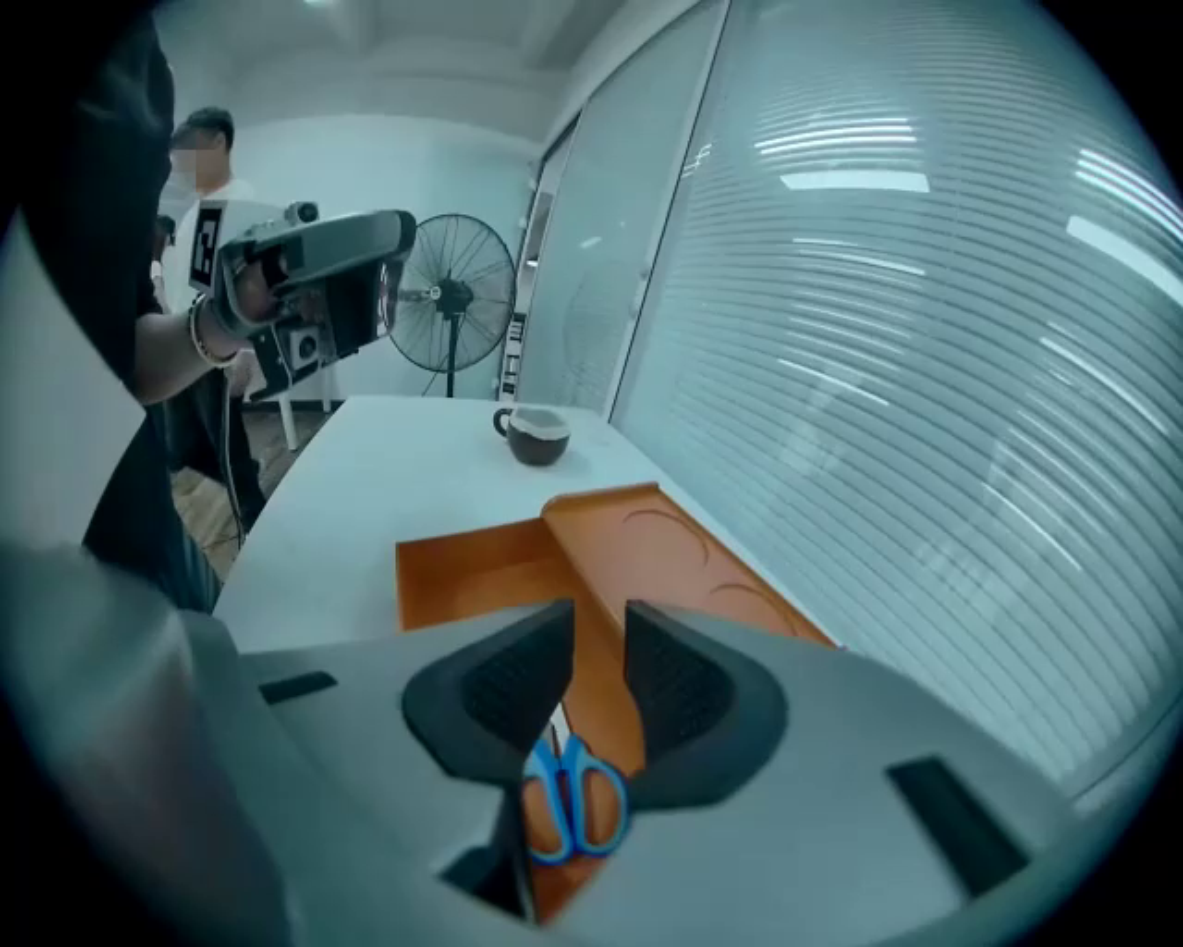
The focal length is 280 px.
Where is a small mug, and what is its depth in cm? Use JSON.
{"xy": [536, 431], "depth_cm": 39.2}
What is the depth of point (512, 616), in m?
0.084
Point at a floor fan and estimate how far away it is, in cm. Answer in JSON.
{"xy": [453, 311], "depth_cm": 112.2}
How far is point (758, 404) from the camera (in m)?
0.395
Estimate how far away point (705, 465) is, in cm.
49.5
